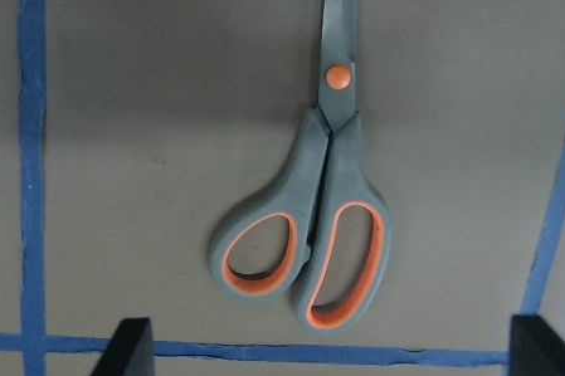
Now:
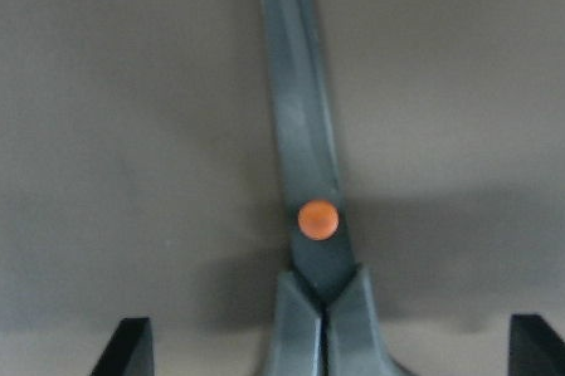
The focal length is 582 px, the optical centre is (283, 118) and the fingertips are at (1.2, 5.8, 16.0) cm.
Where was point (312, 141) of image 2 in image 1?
[343, 28]
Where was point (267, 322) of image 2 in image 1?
[293, 138]
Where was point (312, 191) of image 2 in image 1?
[338, 58]
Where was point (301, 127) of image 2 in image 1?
[339, 18]
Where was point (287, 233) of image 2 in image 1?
[317, 82]
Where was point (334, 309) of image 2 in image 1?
[337, 136]
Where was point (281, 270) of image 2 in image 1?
[309, 106]
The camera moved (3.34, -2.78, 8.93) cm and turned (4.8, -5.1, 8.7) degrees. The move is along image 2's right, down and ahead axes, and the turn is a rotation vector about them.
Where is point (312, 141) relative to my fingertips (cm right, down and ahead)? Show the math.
Match in image 1: (343, 28)
Lens distortion: small
With the camera's turn undone = (343, 28) rotated by (-4.8, 5.1, -8.7) degrees = (384, 64)
Parallax in y = 64 - 141 = -77 px
Pixels from centre = 64 - 118 = -54 px
Depth = (focal length * move down - pixels from centre * move ahead) / parallax = (582 * (-2.78) - (-54) * 8.93) / (-77) = (-1617.96 - (-482.22)) / (-77) = -1135.74 / (-77) = 14.7 cm
Right of the camera = (x - centre x) * depth / focal length = (312 - 283) * 14.7 / 582 = 0.7 cm
Down from the camera = (y - centre y) * depth / focal length = (141 - 118) * 14.7 / 582 = 0.6 cm
From the fingertips = (right, down, depth) - fingertips = (0.7, 0.6, 14.7) - (1.2, 5.8, 16.0) = (-0.5, -5.2, -1.3) cm
Between the fingers? no
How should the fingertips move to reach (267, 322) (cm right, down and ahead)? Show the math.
Match in image 1: (293, 138)
Lens distortion: small
With the camera's turn undone = (293, 138) rotated by (-4.8, 5.1, -8.7) degrees = (352, 181)
Parallax in y = 181 - 322 = -141 px
Pixels from centre = 181 - 118 = 63 px
Depth = (focal length * move down - pixels from centre * move ahead) / parallax = (582 * (-2.78) - 63 * 8.93) / (-141) = (-1617.96 - 562.59) / (-141) = -2180.55 / (-141) = 15.5 cm
Right of the camera = (x - centre x) * depth / focal length = (267 - 283) * 15.5 / 582 = -0.4 cm
Down from the camera = (y - centre y) * depth / focal length = (322 - 118) * 15.5 / 582 = 5.4 cm
From the fingertips = (right, down, depth) - fingertips = (-0.4, 5.4, 15.5) - (1.2, 5.8, 16.0) = (-1.6, -0.4, -0.5) cm
Between the fingers? yes
